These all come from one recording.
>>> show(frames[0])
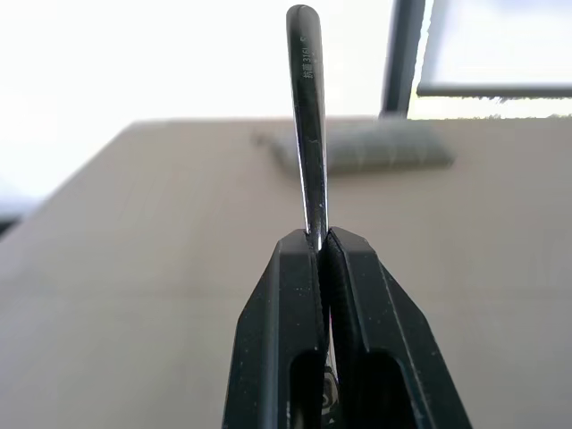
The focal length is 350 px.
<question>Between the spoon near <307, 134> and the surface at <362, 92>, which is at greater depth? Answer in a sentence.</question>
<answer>Of the pair the spoon near <307, 134> and the surface at <362, 92>, the one farther out is the surface at <362, 92>.</answer>
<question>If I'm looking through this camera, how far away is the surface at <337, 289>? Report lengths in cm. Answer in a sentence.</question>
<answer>From the look of it, the surface at <337, 289> is 7.4 centimeters from the camera.</answer>
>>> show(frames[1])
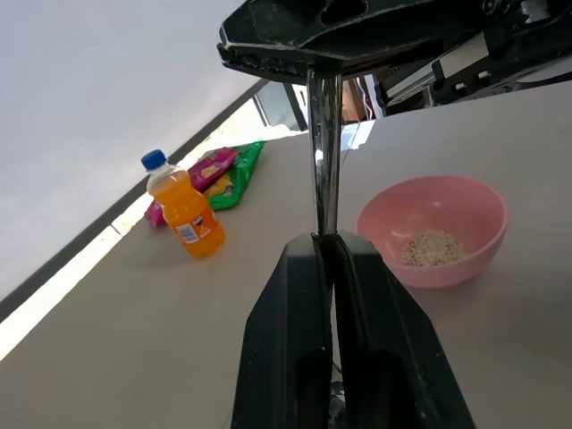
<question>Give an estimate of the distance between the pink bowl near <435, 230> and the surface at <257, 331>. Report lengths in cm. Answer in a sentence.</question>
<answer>The pink bowl near <435, 230> and the surface at <257, 331> sit about 33.5 centimeters from each other.</answer>
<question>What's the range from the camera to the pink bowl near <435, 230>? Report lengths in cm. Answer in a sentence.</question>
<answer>In this image, the depth of the pink bowl near <435, 230> is roughly 36.0 centimeters.</answer>
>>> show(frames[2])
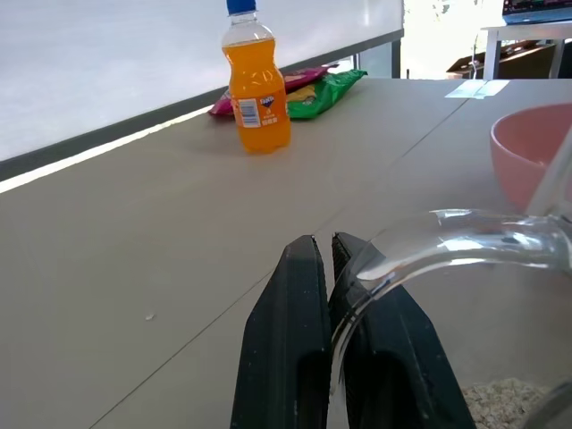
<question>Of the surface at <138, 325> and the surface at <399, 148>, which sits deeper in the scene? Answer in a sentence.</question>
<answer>Of the pair the surface at <138, 325> and the surface at <399, 148>, the one farther out is the surface at <399, 148>.</answer>
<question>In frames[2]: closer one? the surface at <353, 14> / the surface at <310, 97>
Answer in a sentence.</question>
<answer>Of the surface at <353, 14> and the surface at <310, 97>, the lower depth value goes to the surface at <310, 97>.</answer>
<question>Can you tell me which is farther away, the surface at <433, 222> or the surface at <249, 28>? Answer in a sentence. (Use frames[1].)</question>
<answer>Of the surface at <433, 222> and the surface at <249, 28>, the camera is farther from the surface at <433, 222>.</answer>
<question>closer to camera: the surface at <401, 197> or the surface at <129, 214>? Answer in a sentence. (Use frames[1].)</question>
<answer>The surface at <401, 197> and the surface at <129, 214> differ in depth, and the closer of them is the surface at <401, 197>.</answer>
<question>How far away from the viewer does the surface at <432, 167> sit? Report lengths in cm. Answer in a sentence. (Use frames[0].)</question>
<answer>Seen from the camera, the surface at <432, 167> lies at a depth of 45.1 centimeters.</answer>
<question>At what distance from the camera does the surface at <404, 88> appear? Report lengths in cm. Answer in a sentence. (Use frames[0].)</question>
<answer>From the lens, the surface at <404, 88> is about 78.3 centimeters away.</answer>
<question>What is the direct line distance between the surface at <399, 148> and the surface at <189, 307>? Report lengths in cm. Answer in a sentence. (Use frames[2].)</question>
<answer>Measured point to point, the surface at <399, 148> and the surface at <189, 307> are 27.3 centimeters apart.</answer>
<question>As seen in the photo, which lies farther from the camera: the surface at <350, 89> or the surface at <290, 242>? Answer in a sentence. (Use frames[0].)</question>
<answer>Of the surface at <350, 89> and the surface at <290, 242>, the more remote from the camera is the surface at <350, 89>.</answer>
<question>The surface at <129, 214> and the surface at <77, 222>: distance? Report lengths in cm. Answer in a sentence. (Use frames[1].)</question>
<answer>The 3D distance between the surface at <129, 214> and the surface at <77, 222> comes to 11.4 centimeters.</answer>
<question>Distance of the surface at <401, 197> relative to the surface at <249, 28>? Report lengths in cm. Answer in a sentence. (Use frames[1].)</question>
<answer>The distance from the surface at <249, 28> to the surface at <401, 197> is 33.2 centimeters.</answer>
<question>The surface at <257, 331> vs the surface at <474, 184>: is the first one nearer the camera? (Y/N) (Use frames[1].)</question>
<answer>Y</answer>
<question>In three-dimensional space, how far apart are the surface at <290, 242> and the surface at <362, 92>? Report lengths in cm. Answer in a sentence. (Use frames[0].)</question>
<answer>The direct distance between the surface at <290, 242> and the surface at <362, 92> works out to 75.6 centimeters.</answer>
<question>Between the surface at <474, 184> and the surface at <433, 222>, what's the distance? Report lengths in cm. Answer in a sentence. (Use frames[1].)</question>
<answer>The distance of the surface at <474, 184> from the surface at <433, 222> is about 5.7 centimeters.</answer>
